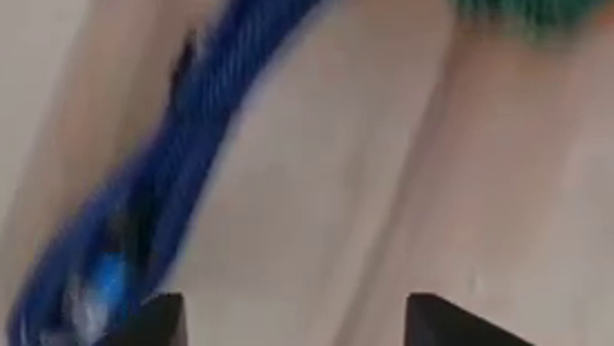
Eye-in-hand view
Input: What's the depth to pixel column 126, row 159?
Output: About 0.182 metres
Input: Pixel column 469, row 293 or pixel column 83, row 47, which one's closer?
Output: Pixel column 83, row 47
Input: What is the distance between the camera and pixel column 519, row 81?
Output: About 0.210 metres
Input: Give me the depth of pixel column 478, row 168.
Output: About 0.208 metres
Input: How far off is pixel column 539, row 119 from whoever took this picture?
Output: About 0.212 metres
